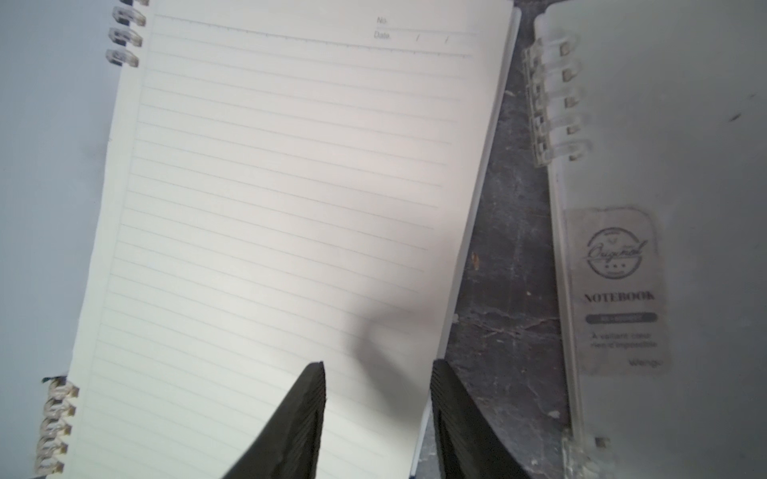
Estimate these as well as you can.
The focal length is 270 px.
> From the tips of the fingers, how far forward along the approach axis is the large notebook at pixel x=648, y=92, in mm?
It's 52 mm.
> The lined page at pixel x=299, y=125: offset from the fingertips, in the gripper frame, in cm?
You'd move 3.7 cm to the left, 7.4 cm up and 7.0 cm forward.
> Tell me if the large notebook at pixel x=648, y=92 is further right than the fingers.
yes
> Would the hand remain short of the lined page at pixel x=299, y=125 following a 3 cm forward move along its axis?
yes
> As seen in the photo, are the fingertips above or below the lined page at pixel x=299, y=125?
In the photo, the fingertips are below the lined page at pixel x=299, y=125.
